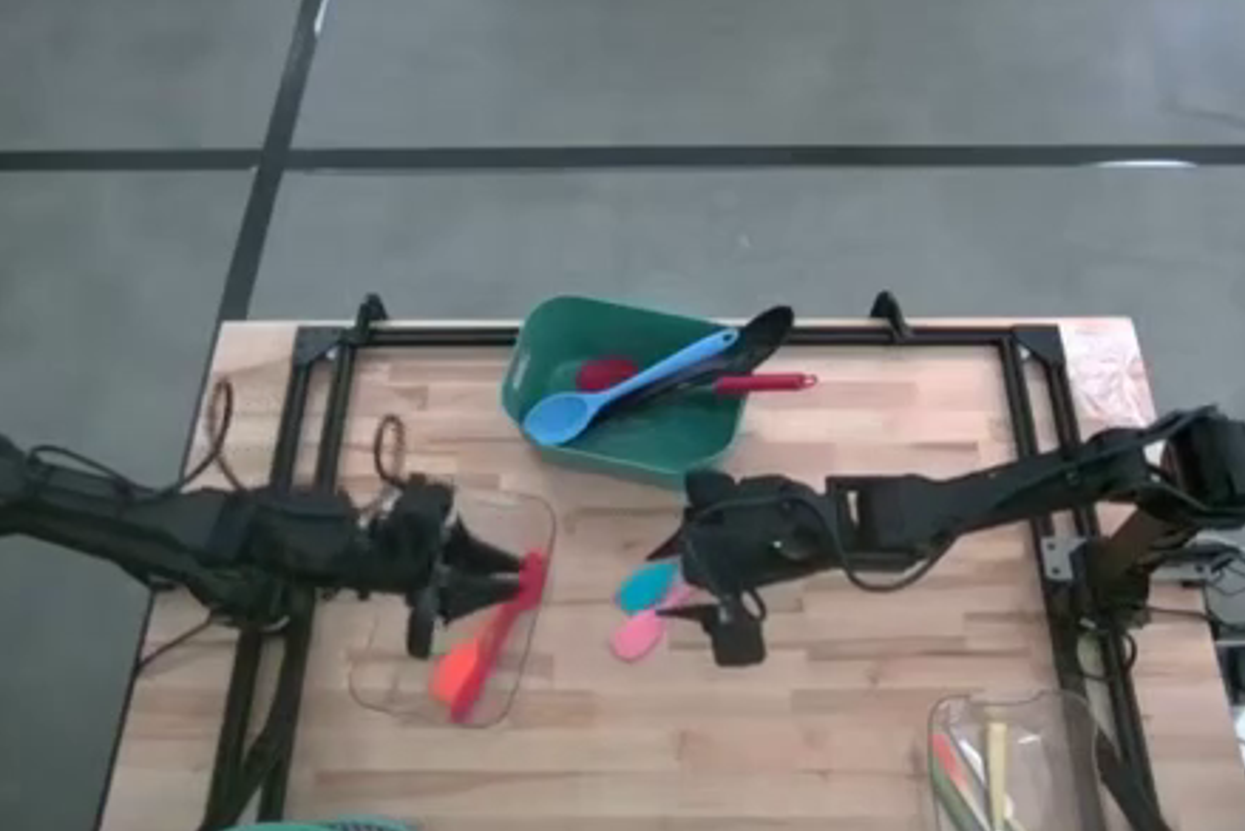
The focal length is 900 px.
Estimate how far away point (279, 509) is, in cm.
71.2
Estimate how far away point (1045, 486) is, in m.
0.69
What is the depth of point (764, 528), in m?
0.73
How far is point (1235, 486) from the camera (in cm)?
66.2
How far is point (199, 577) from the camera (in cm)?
89.7
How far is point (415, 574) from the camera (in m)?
0.79
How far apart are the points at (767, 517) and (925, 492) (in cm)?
13.5
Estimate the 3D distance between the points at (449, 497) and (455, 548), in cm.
5.4
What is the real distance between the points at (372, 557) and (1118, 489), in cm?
60.2
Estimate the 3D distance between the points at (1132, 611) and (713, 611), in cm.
42.8
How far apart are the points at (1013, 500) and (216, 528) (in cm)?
65.3
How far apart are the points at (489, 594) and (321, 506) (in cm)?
16.9
